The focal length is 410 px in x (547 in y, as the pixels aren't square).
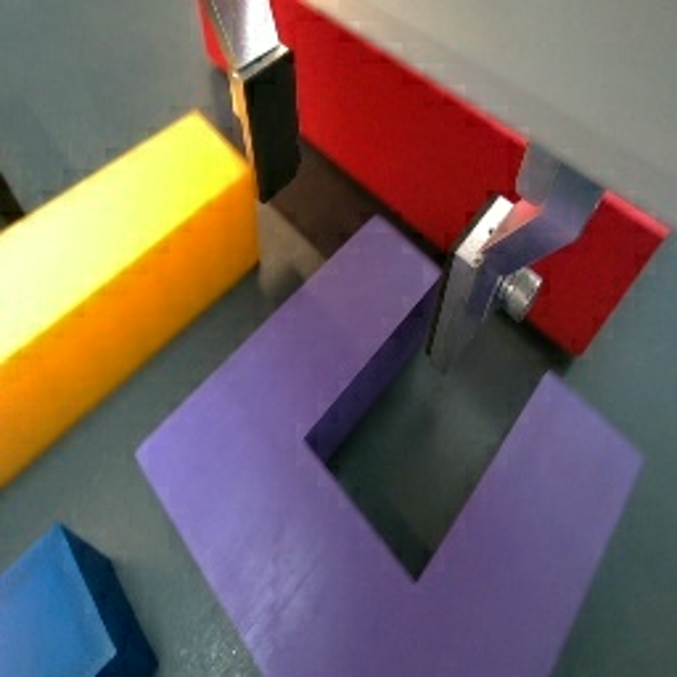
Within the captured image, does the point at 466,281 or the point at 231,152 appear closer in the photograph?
the point at 466,281

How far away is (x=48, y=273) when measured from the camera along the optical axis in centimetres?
12.6

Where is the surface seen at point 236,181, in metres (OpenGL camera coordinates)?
(-0.034, 0.042, -0.148)

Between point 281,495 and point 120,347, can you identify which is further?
point 120,347

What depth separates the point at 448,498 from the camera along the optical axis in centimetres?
13.7

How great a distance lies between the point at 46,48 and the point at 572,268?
0.982ft

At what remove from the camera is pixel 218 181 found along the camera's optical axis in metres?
0.146

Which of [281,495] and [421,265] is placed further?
[421,265]

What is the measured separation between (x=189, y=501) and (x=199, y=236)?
7.3 cm

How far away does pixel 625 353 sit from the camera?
0.164m

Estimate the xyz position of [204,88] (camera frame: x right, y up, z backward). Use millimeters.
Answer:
(-72, 107, -234)

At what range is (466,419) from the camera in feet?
0.491

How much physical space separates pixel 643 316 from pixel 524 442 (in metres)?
0.101

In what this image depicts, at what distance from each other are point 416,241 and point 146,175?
112 mm

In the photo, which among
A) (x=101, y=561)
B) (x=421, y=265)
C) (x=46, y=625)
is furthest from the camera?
(x=421, y=265)

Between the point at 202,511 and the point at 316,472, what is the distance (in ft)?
0.098

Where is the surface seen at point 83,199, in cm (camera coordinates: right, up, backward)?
(-8.5, 3.6, -14.0)

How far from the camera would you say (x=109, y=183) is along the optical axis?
0.473 feet

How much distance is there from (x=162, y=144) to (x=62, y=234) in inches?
1.71

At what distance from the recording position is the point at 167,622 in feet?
0.392

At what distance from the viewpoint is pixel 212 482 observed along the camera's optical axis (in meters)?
0.107

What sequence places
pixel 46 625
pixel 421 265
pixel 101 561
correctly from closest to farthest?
pixel 46 625 → pixel 101 561 → pixel 421 265

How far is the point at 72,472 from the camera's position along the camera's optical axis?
138mm
